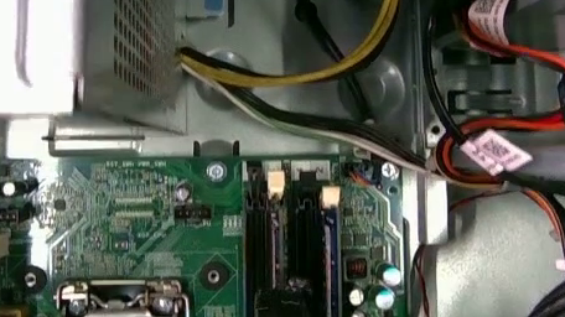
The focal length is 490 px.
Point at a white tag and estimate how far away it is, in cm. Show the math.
Location: (487, 11)
Opposite edges: (469, 14), (504, 15)
Size in pixels = √((504 - 469)² + (15 - 14)²) = 35 px
True size ≈ 1.2 cm
Depth = focal length × true size / size in pixels = 490 × 1.2 / 35 = 16.8 cm
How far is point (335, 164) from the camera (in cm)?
20.9
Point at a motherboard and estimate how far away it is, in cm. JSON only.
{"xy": [13, 277], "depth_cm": 20.1}
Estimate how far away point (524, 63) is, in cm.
22.0
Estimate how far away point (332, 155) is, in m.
0.211
